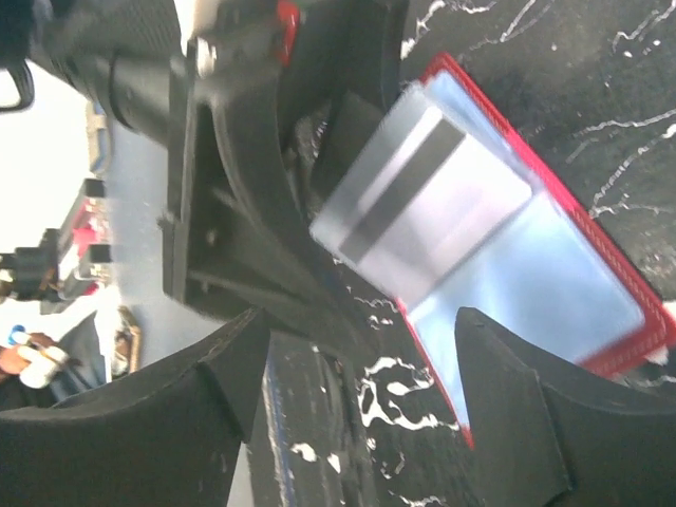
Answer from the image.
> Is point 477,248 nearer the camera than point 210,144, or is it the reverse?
point 210,144
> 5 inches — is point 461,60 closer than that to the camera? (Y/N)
N
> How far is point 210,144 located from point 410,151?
3.7 inches
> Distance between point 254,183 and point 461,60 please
5.5 inches
